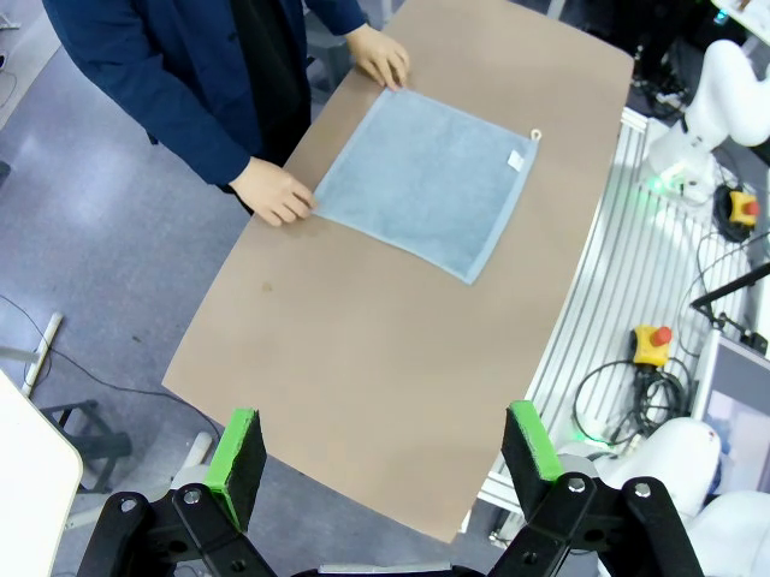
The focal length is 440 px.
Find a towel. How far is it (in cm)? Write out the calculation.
Location: (421, 180)
Edges: (347, 140), (510, 215)
Size in pixels = √((510 − 347)² + (215 − 140)²) = 179 px
Real size ≈ 35.4 cm
Distance = focal length × real size / size in pixels = 440 × 35.4 / 179 = 87.0 cm
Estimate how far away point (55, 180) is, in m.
1.911
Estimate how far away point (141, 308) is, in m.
1.712
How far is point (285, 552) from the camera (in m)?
1.471
